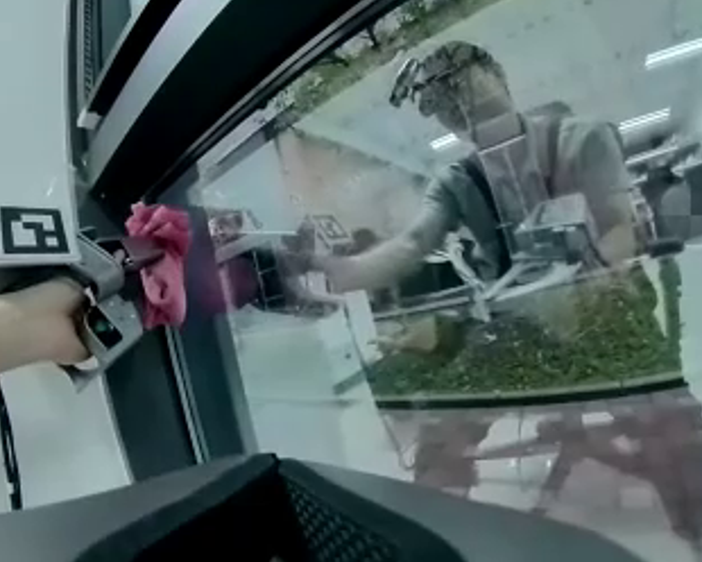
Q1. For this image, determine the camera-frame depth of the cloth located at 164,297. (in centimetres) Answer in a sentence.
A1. The estimated depth of the cloth located at 164,297 from the camera is 31.1 cm.

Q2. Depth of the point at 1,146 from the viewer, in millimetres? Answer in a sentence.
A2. Relative to the camera, the point at 1,146 sits at a depth of 309 mm.

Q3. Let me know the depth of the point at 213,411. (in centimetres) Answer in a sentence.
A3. The point at 213,411 is at a depth of 46.0 cm.

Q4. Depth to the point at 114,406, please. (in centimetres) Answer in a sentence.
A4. The point at 114,406 has a depth from the camera of 36.0 cm.

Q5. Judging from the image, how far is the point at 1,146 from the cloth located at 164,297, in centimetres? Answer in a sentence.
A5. The vector from the point at 1,146 to the cloth located at 164,297 has a length of 36.3 cm.

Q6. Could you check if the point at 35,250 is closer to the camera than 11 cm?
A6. No

